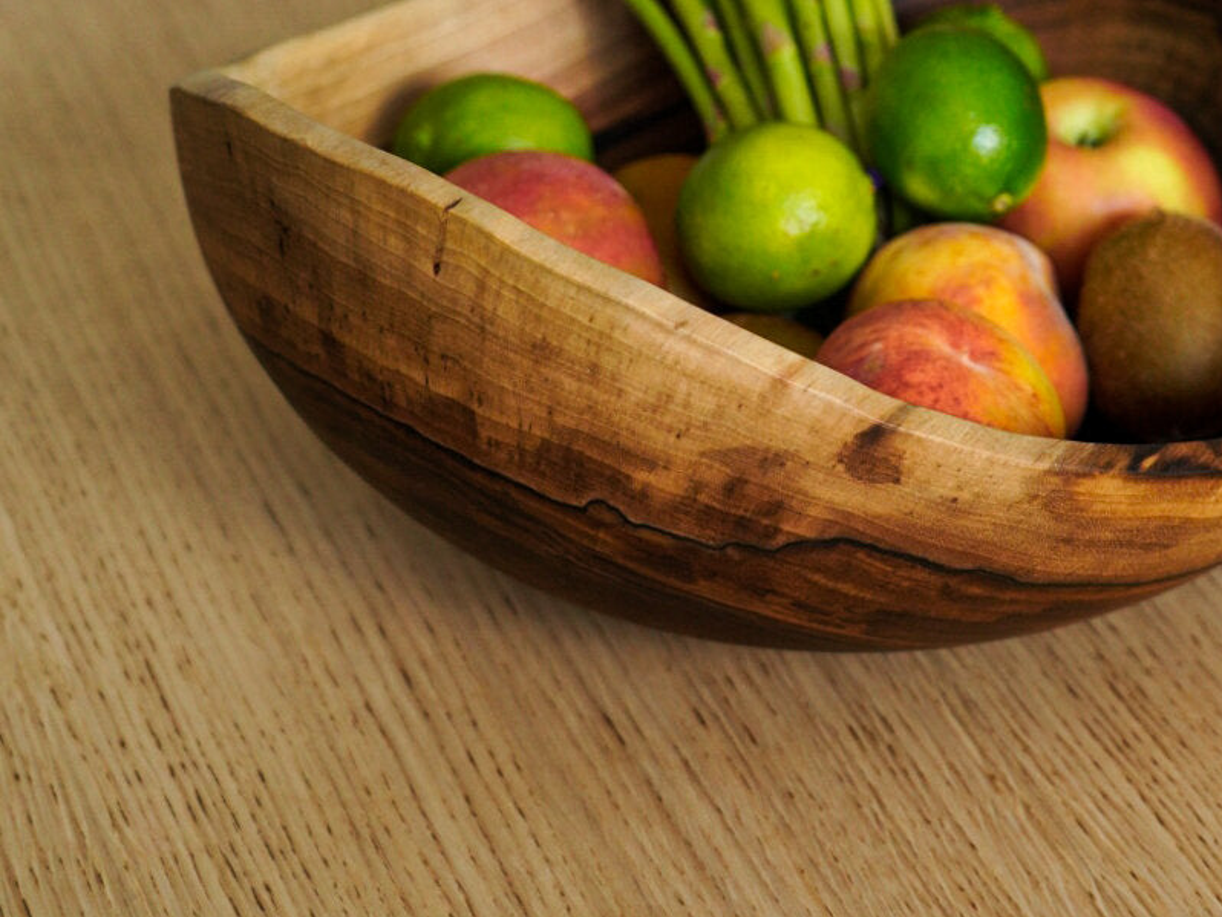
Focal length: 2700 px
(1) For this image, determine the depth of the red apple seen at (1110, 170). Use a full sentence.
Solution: In camera coordinates, the red apple seen at (1110, 170) has a depth of 796 mm.
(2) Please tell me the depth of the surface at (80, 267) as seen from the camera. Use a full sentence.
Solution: By my estimate, the surface at (80, 267) is 854 mm from the camera.
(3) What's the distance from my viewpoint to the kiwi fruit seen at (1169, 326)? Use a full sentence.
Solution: The depth of the kiwi fruit seen at (1169, 326) is 740 mm.
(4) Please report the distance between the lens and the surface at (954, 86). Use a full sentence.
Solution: Relative to the camera, the surface at (954, 86) sits at a depth of 754 mm.
